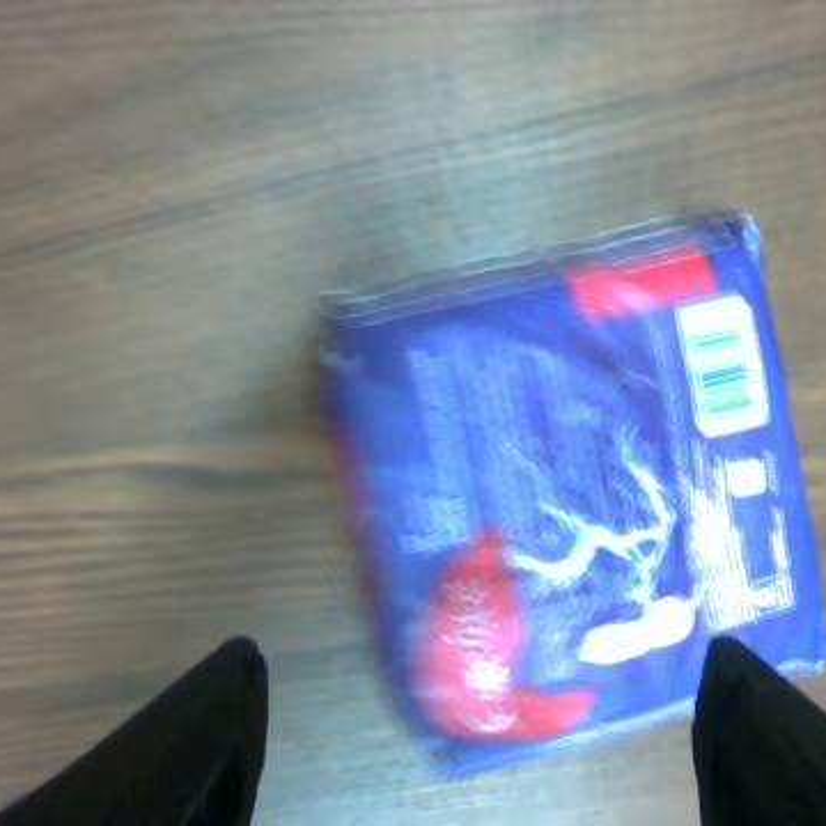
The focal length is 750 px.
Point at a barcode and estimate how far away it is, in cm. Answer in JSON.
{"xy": [719, 329], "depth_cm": 20.5}
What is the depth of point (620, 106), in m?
0.254
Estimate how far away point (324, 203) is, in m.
0.245
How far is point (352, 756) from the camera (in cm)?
26.2
